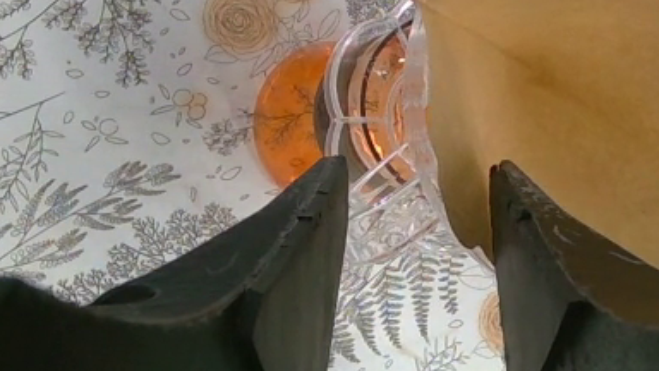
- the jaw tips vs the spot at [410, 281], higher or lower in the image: higher
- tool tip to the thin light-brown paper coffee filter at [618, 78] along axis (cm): 2.5
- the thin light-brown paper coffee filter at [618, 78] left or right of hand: right
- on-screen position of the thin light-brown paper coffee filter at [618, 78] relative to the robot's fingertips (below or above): above
